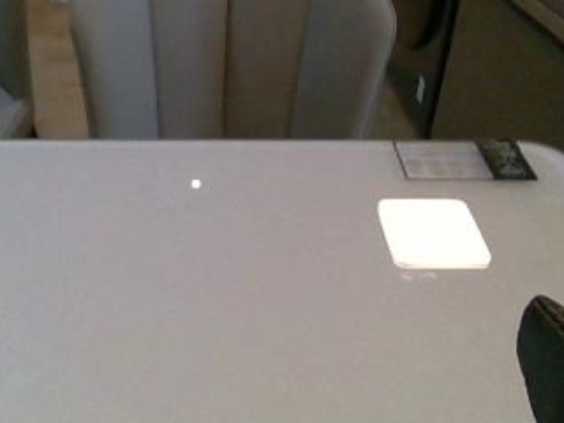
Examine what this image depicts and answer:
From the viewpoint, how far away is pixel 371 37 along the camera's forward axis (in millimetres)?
1043

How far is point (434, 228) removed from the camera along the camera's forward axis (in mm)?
718

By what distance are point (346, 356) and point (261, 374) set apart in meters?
0.071

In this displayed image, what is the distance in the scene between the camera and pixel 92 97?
40.07 inches

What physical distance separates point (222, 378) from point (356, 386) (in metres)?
0.101

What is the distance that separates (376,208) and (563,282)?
17.9cm

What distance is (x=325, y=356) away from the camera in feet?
1.885

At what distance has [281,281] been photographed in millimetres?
639

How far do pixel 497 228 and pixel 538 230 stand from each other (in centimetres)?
3.9

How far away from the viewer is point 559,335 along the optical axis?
0.099 m

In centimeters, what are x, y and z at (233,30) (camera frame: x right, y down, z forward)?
(-7.5, -28.1, 107.8)

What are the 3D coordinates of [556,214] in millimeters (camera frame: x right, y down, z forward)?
(271, 1, 753)

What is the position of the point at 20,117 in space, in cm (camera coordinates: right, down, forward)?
(-54.3, -19.5, 139.3)

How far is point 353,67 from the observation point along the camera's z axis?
107.0 cm

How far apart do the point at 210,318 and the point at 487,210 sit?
12.61 inches

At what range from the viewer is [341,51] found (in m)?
1.065

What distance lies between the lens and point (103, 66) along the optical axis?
998 millimetres
